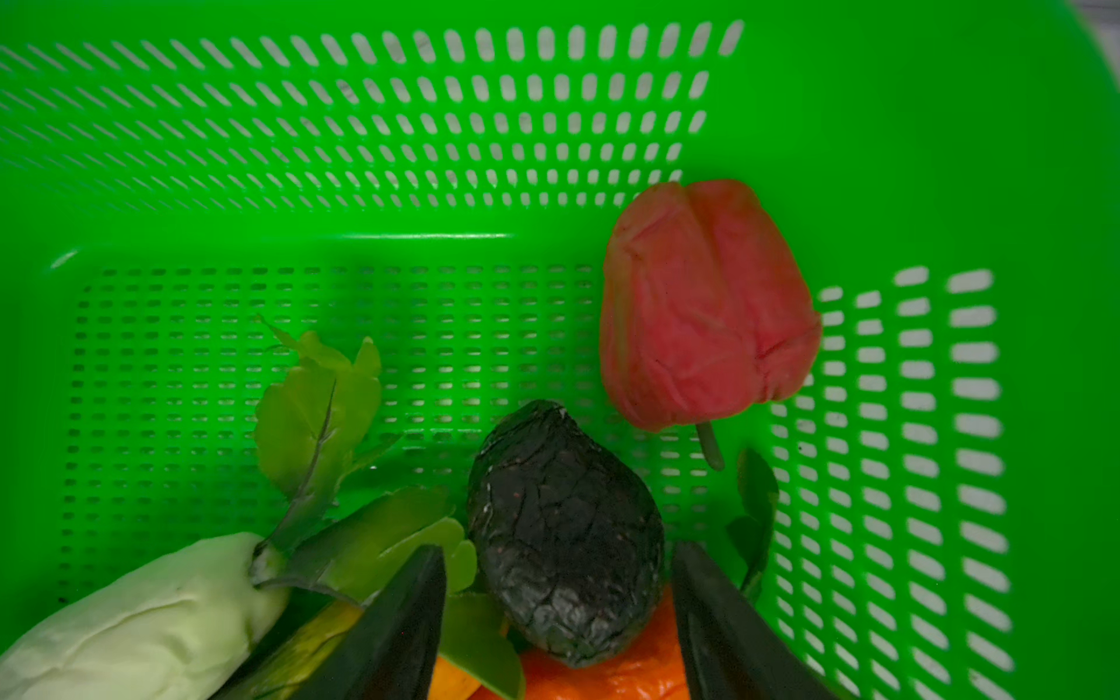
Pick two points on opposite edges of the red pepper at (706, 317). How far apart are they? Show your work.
Actual size: about 6.8 cm
Edges: (687, 187), (722, 418)
Size in pixels = sqrt((722 - 687)^2 + (418 - 187)^2) = 234 px
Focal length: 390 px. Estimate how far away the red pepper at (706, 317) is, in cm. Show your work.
Distance = focal length * actual size / size in pixels = 390 * 6.8 / 234 = 11.3 cm
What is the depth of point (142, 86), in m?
0.105
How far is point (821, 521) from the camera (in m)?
0.125
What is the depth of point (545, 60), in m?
0.099
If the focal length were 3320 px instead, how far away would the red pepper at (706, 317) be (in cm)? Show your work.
Distance = focal length * actual size / size in pixels = 3320 * 6.8 / 234 = 96.5 cm
